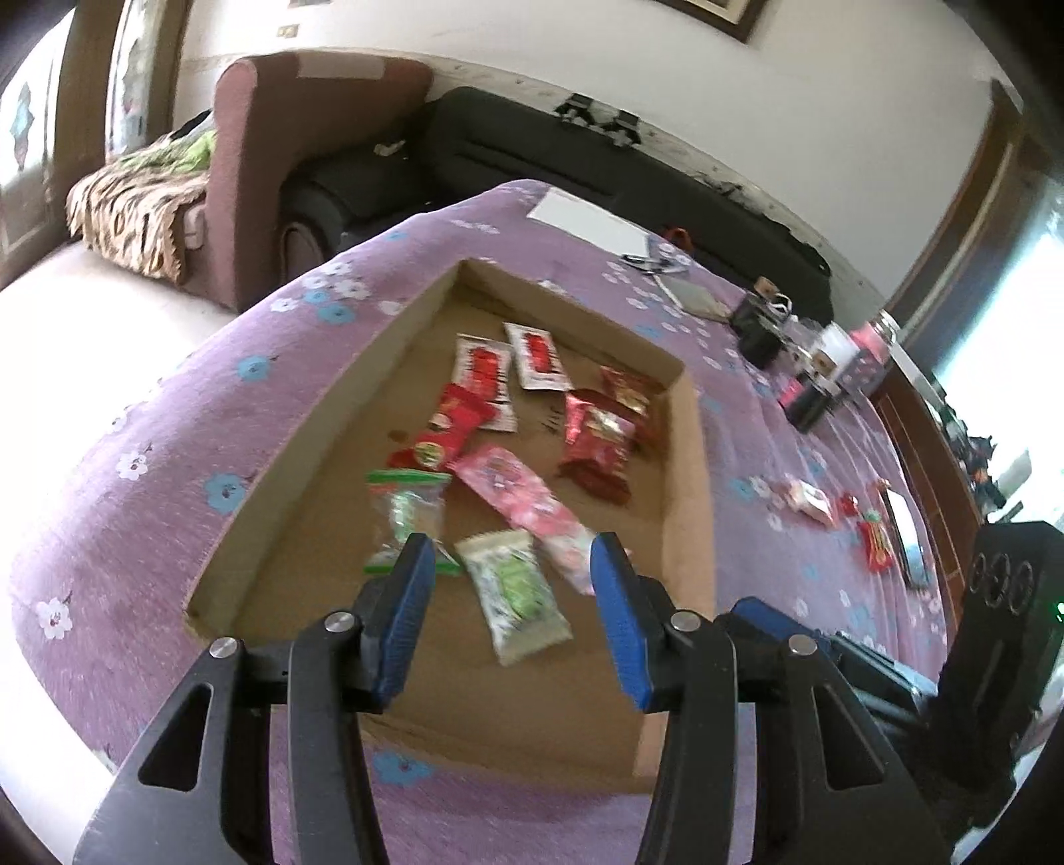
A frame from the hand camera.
Does the pink packet @ <519, 493> or the box sit farther from the camera? Answer: box
For a two-finger grasp, how wide is the pale packet @ <516, 596> (metres)? Number only. Answer: 0.031
Estimate, in the real 3D scene, the distance from the pink packet @ <519, 493> to the pale packet @ <516, 596>. Answer in metres. Number only. Answer: 0.052
How far does the camera sit from the pale packet @ <516, 596> (metres)? Number only. Answer: 0.164
Between the green packet @ <406, 519> and the box @ <692, 493>, what's the distance (metres)? Number only. Answer: 0.170
